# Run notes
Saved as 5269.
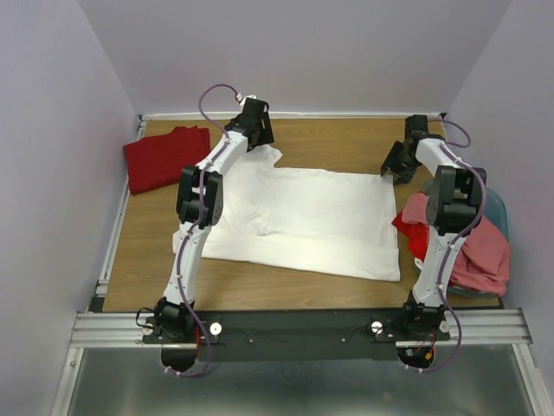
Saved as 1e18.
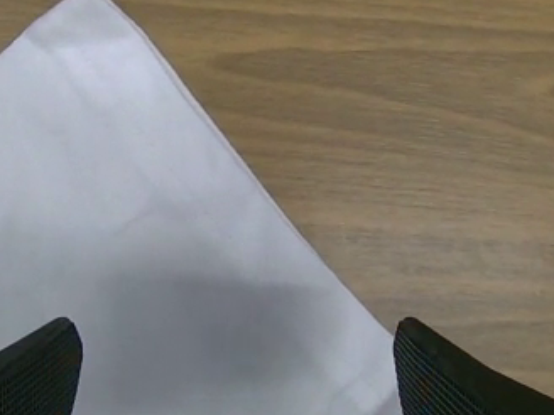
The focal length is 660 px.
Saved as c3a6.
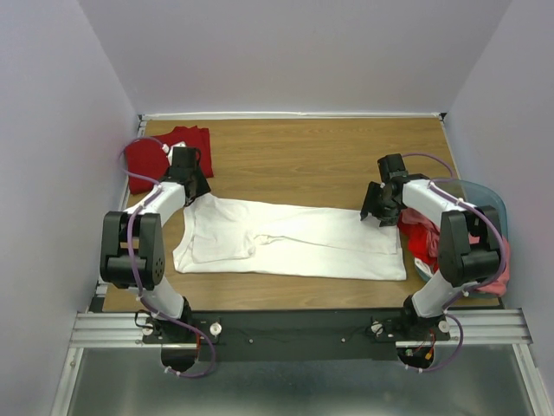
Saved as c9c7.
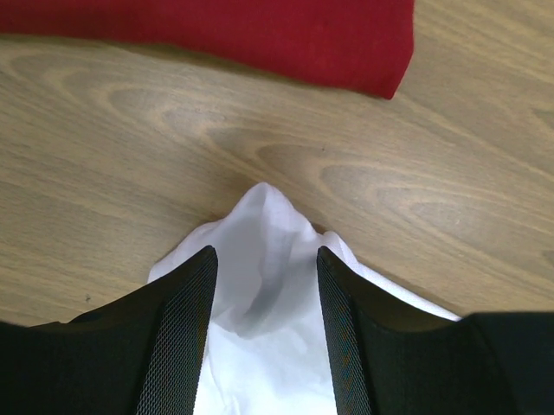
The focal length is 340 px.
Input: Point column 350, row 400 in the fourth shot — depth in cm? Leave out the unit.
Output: 7.9
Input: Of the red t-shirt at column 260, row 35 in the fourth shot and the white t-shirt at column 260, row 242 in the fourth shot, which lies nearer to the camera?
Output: red t-shirt
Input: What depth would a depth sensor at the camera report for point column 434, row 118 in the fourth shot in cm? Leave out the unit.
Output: 18.5
